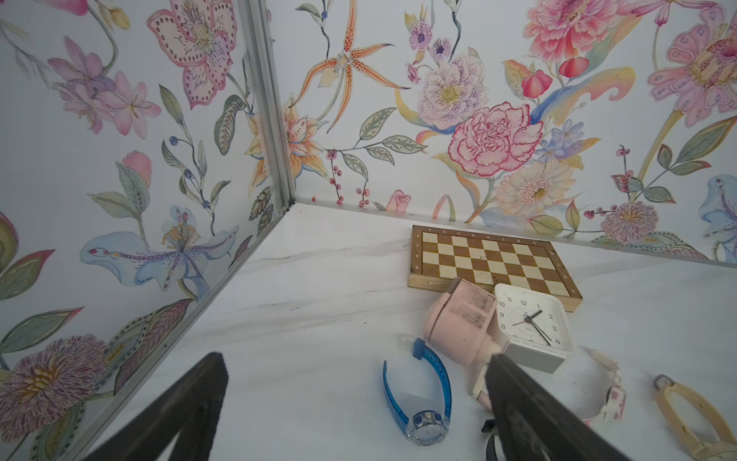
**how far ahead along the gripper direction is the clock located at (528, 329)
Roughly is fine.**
That'd be 16 cm.

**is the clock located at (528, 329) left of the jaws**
No.

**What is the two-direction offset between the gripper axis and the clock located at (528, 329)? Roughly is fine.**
The gripper should go 20 cm right and 16 cm down.

